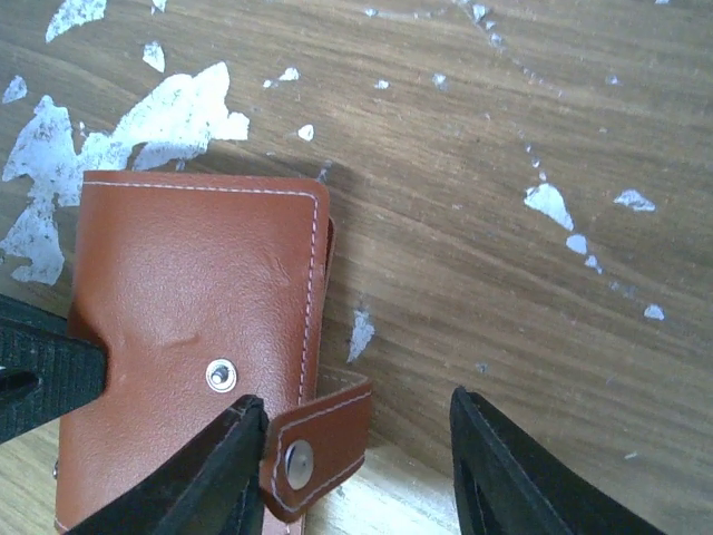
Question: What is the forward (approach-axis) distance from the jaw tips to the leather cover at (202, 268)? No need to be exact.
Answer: I'd say 0.03 m.

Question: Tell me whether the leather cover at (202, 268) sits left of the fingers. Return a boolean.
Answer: true

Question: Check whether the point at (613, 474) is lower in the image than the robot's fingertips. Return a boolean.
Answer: True.

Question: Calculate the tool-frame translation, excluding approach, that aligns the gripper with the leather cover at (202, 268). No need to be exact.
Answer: Shift 0.04 m to the left and 0.02 m up.

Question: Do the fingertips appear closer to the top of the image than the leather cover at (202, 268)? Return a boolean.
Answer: False.

